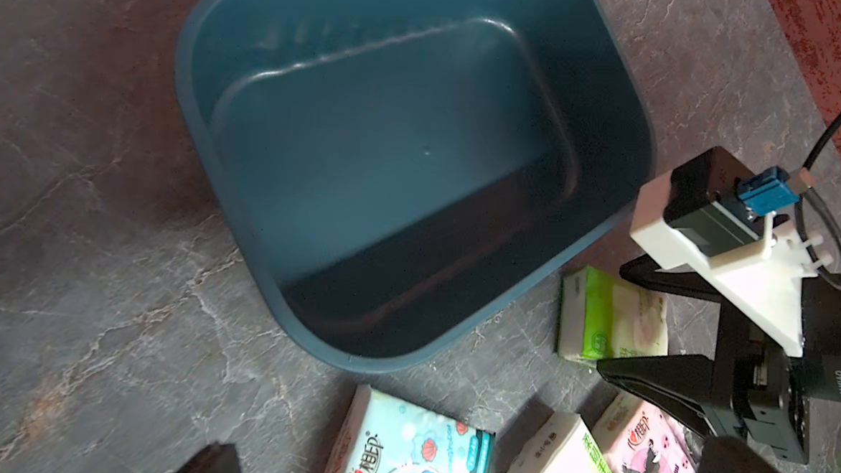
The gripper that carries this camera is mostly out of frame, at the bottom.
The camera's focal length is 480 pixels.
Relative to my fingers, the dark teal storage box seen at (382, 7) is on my left.
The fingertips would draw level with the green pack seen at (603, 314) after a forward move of 6.7 inches.
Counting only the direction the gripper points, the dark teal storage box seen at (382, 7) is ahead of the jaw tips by 8.6 inches.
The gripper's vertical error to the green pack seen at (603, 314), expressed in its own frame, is 4.4 inches down.
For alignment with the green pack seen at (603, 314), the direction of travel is right.
